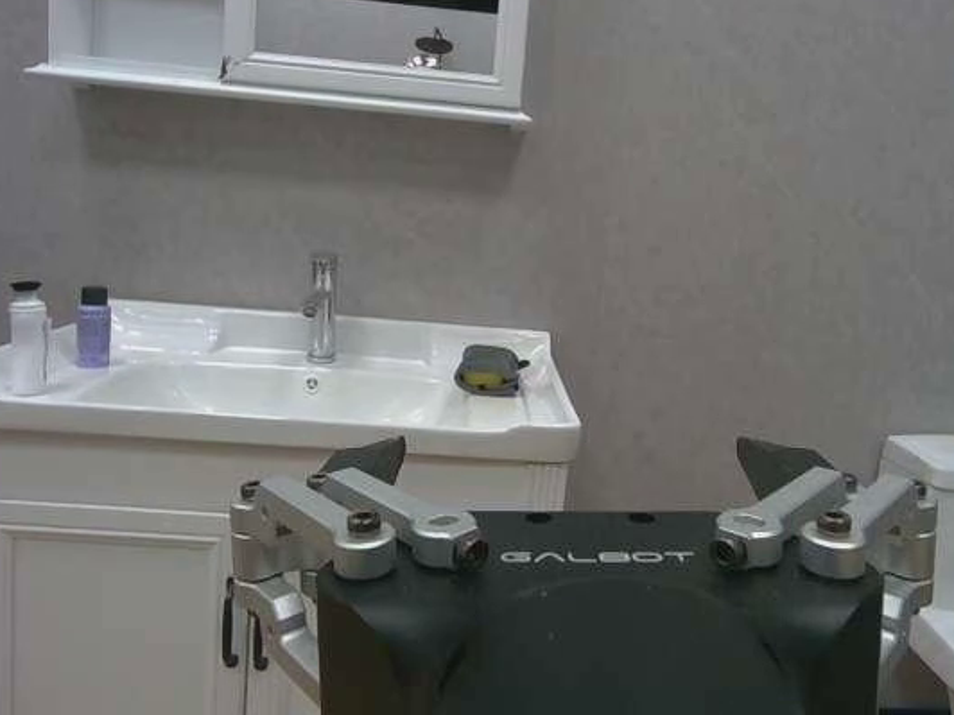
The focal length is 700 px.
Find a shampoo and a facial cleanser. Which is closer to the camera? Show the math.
Shampoo: pixel (92, 325), depth ≈ 104.6 cm
Facial cleanser: pixel (27, 341), depth ≈ 89.9 cm
Comparison: 89.9 < 104.6
Closer to the camera: facial cleanser
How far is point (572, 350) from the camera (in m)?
1.335
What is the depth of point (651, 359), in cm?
134.7
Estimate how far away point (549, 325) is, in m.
1.324
